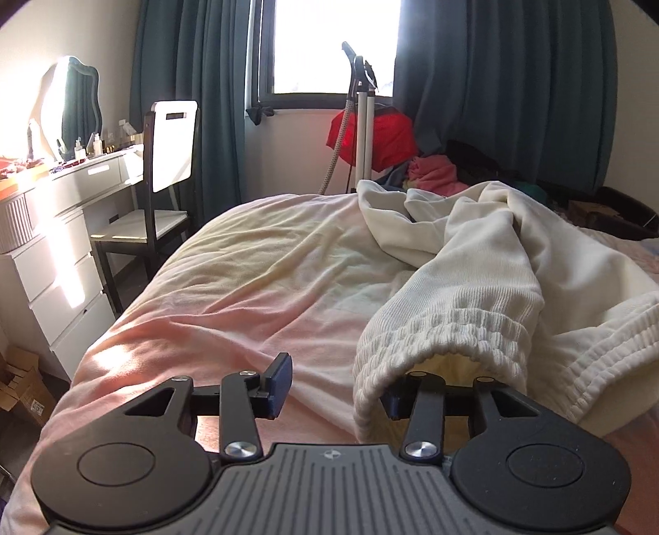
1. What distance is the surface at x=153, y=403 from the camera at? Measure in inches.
3 inches.
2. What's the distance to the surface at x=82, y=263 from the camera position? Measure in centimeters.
82 centimeters.
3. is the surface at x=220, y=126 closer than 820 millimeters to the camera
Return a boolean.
False
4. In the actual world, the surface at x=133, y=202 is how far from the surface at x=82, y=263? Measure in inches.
36 inches.
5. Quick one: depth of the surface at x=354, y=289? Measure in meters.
0.37 meters.
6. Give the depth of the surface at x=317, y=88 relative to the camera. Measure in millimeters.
1491 millimeters.
